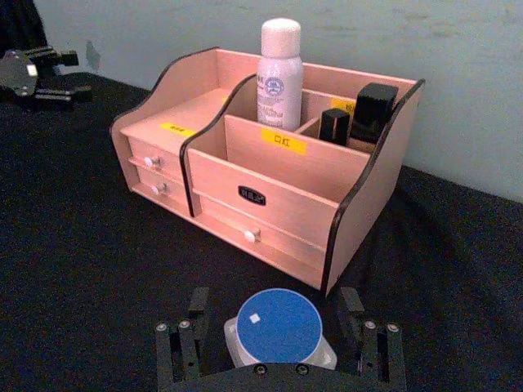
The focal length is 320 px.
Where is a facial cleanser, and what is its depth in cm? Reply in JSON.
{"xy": [280, 77], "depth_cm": 29.1}
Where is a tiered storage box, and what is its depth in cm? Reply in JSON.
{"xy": [270, 197], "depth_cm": 27.4}
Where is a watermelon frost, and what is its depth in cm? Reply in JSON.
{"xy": [279, 327], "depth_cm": 19.9}
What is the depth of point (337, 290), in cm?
28.4
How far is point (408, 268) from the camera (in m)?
0.30
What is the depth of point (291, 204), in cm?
26.3
